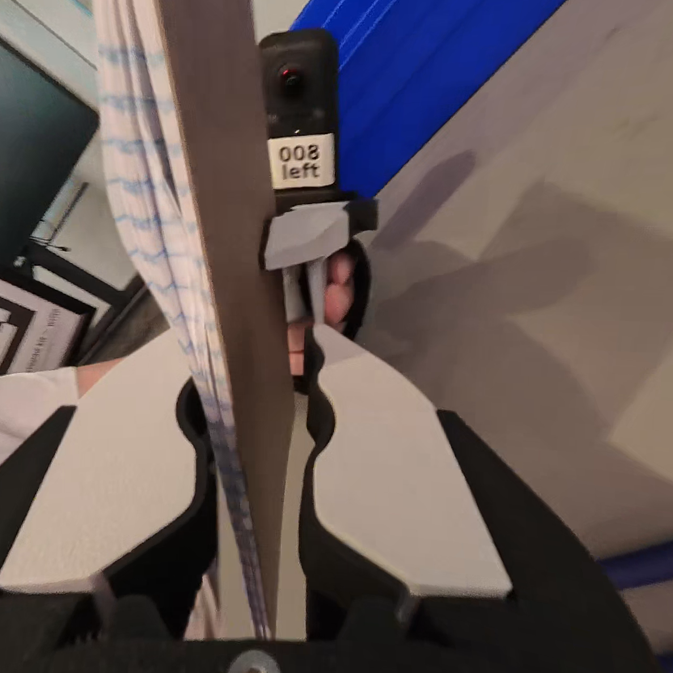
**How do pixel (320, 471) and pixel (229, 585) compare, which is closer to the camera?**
Should be pixel (320, 471).

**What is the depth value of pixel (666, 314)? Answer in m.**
I'd say 0.223 m.

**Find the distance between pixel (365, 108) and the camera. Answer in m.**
Approximately 0.369 m.

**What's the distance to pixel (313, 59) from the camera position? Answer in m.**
The camera is 0.251 m from pixel (313, 59).

